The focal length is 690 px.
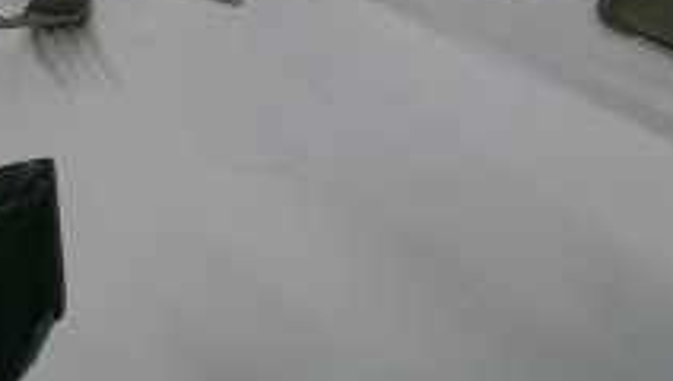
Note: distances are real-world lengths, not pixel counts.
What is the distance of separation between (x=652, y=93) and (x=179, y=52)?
5.79 inches

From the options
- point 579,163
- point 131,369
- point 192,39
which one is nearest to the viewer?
point 131,369

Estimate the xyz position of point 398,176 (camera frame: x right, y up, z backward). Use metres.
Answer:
(0.017, 0.004, -0.186)

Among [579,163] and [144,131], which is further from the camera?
[144,131]

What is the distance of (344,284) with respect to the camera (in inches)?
6.64

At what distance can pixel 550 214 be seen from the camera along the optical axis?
17.5 centimetres

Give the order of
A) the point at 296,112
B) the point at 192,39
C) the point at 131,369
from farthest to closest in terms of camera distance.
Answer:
the point at 192,39, the point at 296,112, the point at 131,369

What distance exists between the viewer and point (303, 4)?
0.237 meters

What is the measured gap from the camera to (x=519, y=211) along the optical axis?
0.176 metres

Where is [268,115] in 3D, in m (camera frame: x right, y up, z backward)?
(-0.021, 0.023, -0.205)

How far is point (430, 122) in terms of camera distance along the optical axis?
7.77 inches

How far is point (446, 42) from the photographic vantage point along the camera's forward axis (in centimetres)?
21.7

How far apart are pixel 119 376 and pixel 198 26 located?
12.5 centimetres

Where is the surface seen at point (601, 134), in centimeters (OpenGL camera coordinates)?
(7.2, 1.5, -18.8)

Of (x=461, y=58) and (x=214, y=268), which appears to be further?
(x=461, y=58)

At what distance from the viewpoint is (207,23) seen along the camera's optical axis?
0.236 m

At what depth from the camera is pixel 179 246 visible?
180 mm

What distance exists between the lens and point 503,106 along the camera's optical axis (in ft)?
0.649

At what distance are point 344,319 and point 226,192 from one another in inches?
2.00

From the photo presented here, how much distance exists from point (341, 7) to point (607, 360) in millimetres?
141

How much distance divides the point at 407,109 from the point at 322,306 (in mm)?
67

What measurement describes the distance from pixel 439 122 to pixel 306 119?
39 mm

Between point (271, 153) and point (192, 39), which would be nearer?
point (271, 153)
